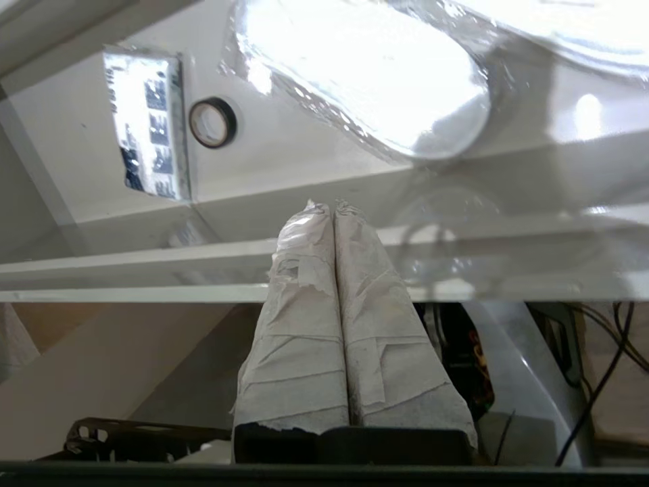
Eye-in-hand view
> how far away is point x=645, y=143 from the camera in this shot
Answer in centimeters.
36.7
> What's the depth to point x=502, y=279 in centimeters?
28.4
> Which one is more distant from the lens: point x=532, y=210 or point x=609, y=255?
point x=532, y=210
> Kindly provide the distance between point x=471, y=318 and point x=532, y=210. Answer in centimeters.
41.8
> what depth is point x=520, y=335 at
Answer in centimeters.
69.7
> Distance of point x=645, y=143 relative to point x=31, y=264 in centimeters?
76.8
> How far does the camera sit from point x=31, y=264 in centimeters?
63.5
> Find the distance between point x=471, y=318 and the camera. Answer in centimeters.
71.9
